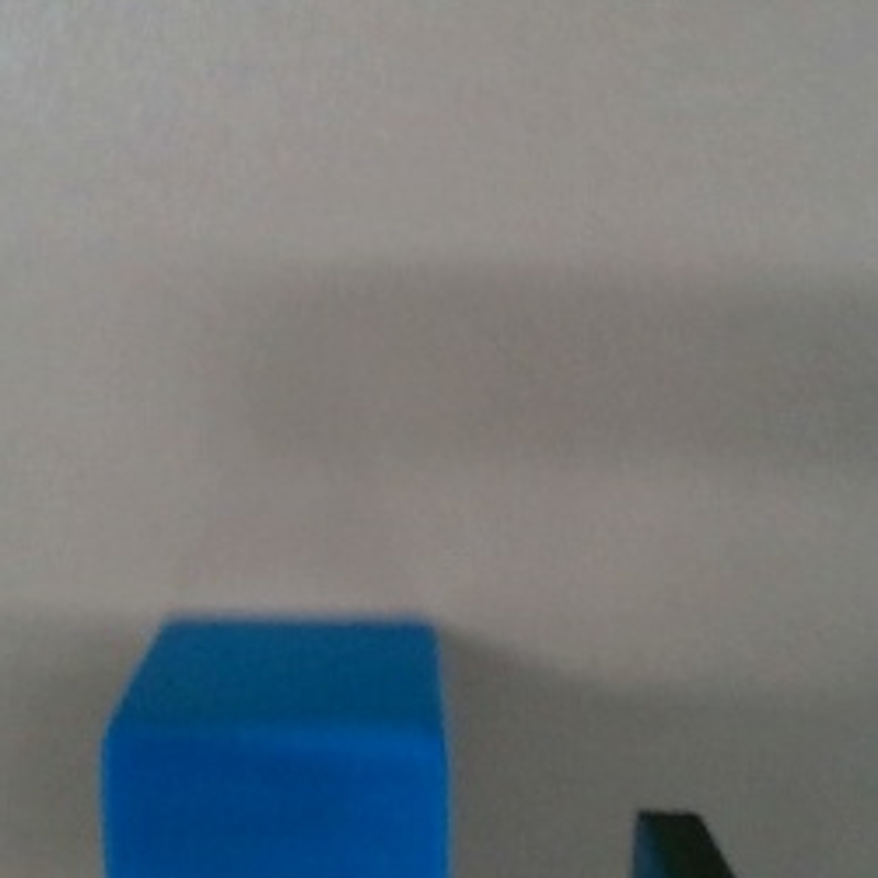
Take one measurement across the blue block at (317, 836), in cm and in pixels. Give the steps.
True span ≈ 4.8 cm
Edges: (106, 836), (445, 836)
Apparent span = 445 - 106 = 339 px
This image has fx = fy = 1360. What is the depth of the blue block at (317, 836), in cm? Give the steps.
Distance from the camera = focal length · true span / apparent span = 1360 · 4.8 / 339 = 19.3 cm
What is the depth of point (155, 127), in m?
0.23
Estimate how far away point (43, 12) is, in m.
0.22
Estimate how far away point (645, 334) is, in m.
0.23
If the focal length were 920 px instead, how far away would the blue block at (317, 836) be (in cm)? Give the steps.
Distance from the camera = focal length · true span / apparent span = 920 · 4.8 / 339 = 13.0 cm
